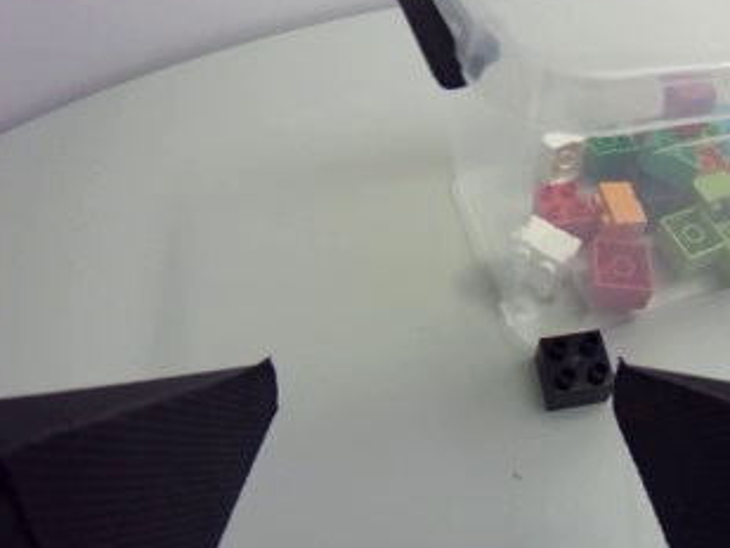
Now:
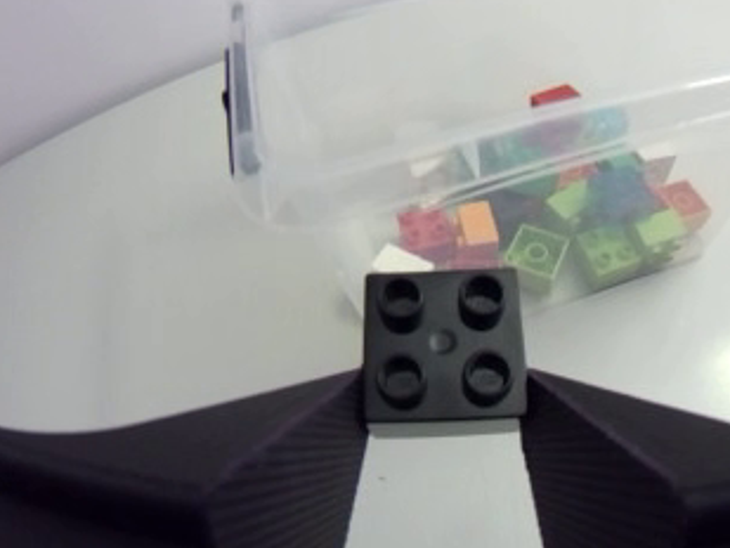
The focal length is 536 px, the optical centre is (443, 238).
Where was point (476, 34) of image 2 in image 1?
[619, 11]
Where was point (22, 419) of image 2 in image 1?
[51, 382]
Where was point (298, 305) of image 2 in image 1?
[409, 278]
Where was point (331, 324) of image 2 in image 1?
[449, 301]
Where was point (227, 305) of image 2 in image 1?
[322, 272]
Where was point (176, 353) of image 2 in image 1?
[256, 320]
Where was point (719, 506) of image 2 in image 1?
on the gripper
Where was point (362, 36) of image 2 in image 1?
out of view
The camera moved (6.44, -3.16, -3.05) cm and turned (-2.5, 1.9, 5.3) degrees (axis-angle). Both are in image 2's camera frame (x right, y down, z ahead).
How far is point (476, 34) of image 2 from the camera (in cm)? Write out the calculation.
Match in image 1: (619, 11)
Lens distortion: too large to triangulate
Depth by eye: about 32.4 cm
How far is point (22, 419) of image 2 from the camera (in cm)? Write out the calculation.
Match in image 1: (51, 382)
Lens distortion: too large to triangulate
Depth by eye: about 27.9 cm
